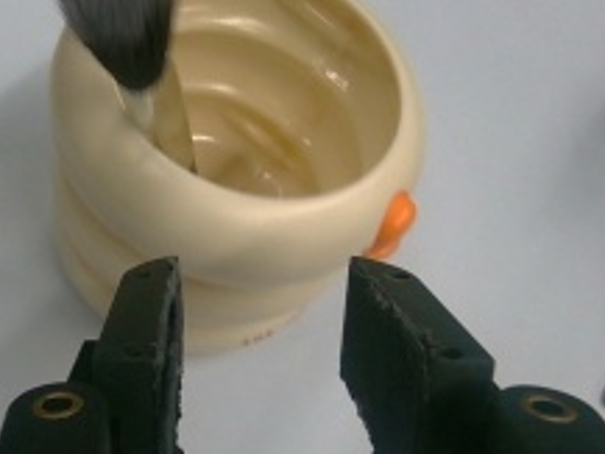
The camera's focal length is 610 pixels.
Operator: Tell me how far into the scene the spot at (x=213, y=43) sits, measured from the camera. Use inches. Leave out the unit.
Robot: 8.0
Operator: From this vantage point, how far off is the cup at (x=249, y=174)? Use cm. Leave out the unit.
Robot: 24.3
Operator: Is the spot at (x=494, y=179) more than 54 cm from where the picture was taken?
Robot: No
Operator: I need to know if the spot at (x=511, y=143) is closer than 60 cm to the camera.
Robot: Yes
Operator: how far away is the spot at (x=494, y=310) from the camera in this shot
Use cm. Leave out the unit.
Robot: 27.6
